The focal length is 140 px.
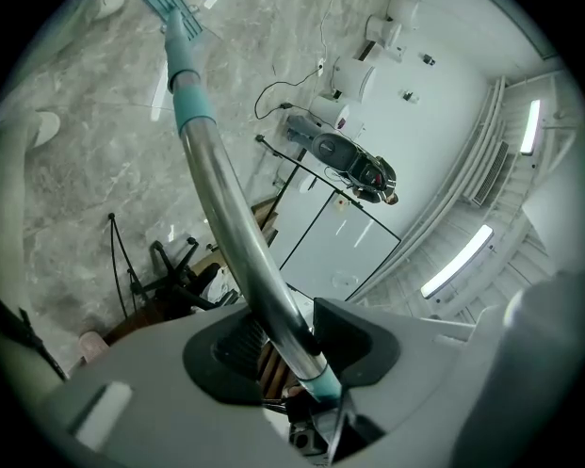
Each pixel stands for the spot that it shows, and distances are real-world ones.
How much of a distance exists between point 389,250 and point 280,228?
221.8 cm

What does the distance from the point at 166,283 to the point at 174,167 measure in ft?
2.878

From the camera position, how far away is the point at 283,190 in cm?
145.2

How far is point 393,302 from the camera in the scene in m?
2.198

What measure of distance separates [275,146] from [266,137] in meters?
0.288

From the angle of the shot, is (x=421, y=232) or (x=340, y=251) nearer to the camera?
(x=340, y=251)

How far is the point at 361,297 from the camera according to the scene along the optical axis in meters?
2.945

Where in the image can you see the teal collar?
[189,92]

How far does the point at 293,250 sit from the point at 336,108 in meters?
1.870

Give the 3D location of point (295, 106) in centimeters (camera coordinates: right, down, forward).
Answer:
(3.7, -136.8, 122.1)

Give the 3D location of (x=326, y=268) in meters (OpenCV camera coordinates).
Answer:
(0.391, 0.403, 1.592)

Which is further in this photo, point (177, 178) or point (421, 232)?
point (421, 232)

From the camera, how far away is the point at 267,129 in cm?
112.4

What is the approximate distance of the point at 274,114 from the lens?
3.450 feet

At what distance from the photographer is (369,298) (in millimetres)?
2774

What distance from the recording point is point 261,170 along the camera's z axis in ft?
5.184

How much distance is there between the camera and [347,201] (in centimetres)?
132.1

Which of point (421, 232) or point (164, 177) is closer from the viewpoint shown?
point (164, 177)

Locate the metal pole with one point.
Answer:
(225, 210)
